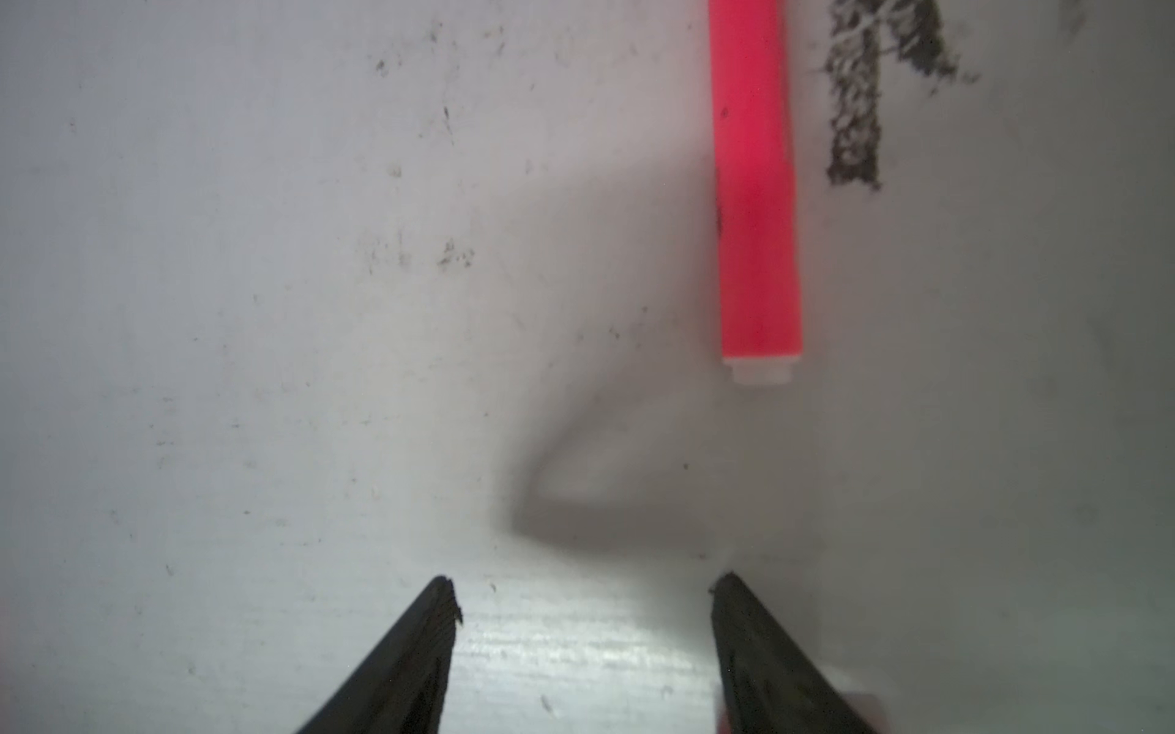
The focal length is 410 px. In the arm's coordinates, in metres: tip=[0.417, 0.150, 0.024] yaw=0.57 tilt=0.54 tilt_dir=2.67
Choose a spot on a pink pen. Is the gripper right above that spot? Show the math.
Pink pen: at (755, 191)
Where the gripper would land: (595, 570)
Gap right in the picture ≈ 0.037 m
Gap up in the picture ≈ 0.081 m
Picture right, in the arm's axes = (cos(yaw), sin(yaw)) = (cos(0.57), sin(0.57)) = (0.842, 0.540)
Picture up, in the arm's axes = (-sin(yaw), cos(yaw)) = (-0.540, 0.842)
Move = gap right × picture right + gap up × picture up = 0.037 × (0.842, 0.540) + 0.081 × (-0.540, 0.842) = (-0.013, 0.088) m
New position = tip + move = (0.417, 0.150) + (-0.013, 0.088) = (0.404, 0.238) m
Length of the move = √((-0.013)² + 0.088²) = 0.089 m
Lined up (within 0.02 m)? 0.089 ≥ 0.02, so no
